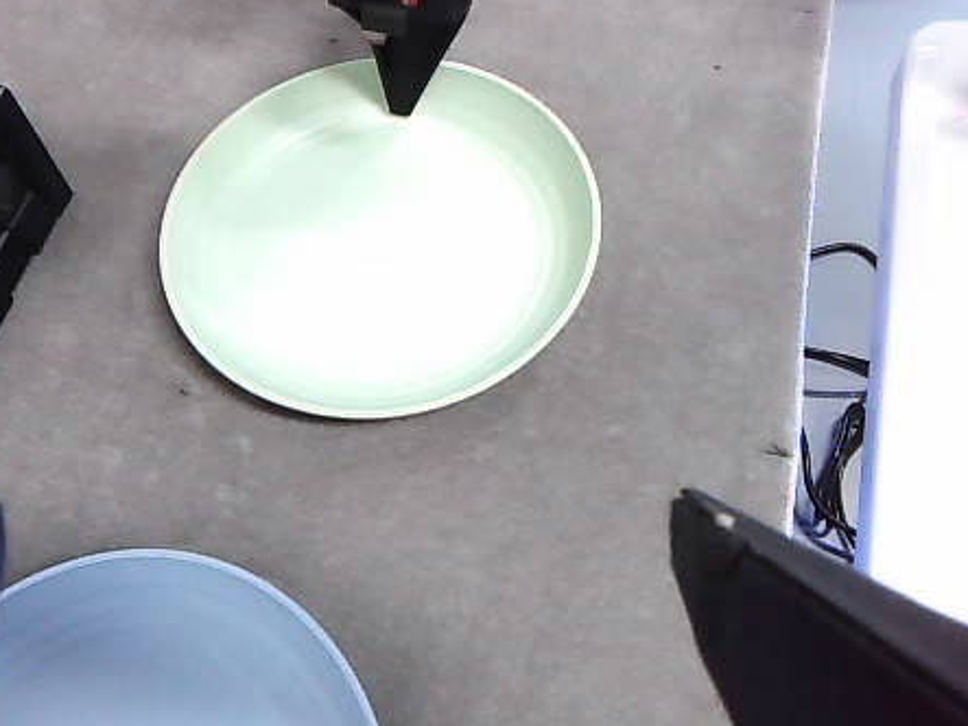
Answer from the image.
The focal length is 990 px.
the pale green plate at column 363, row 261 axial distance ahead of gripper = 33.1 cm
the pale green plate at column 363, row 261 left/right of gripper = right
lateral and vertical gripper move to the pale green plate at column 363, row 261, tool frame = right 1.1 cm / down 6.2 cm
